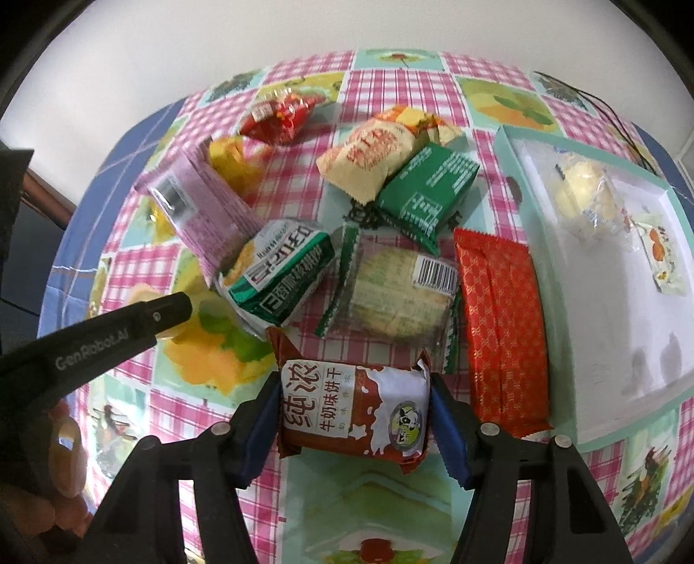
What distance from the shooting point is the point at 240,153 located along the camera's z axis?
187 millimetres

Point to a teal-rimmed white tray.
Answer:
(607, 325)

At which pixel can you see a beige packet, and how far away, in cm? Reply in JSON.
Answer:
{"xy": [369, 156], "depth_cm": 15.4}

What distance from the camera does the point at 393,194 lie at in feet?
0.49

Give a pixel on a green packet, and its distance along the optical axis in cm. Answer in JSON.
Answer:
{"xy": [425, 195], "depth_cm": 14.6}

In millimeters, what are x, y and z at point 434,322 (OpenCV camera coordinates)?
(42, 8, 130)

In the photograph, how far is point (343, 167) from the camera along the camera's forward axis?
161 mm

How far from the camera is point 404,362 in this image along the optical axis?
0.479 ft

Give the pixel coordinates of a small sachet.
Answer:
[664, 256]

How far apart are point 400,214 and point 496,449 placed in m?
0.13

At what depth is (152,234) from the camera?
21.1 centimetres

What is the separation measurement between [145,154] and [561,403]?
1.843 ft

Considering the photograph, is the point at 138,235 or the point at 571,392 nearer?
the point at 571,392

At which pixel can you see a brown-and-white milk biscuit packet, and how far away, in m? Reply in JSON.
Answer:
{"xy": [351, 408], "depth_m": 0.102}

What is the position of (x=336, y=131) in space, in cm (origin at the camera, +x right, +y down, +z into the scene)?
(-1.3, -16.0, 20.8)

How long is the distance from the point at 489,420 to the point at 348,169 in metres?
0.17

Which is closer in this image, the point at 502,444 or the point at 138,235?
the point at 502,444

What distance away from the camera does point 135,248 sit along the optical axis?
211 mm

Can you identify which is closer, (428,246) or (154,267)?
(428,246)

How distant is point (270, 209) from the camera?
0.19 meters

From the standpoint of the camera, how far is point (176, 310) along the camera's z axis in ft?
0.44

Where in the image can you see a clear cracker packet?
(399, 295)

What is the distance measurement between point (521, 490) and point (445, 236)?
6.84 inches
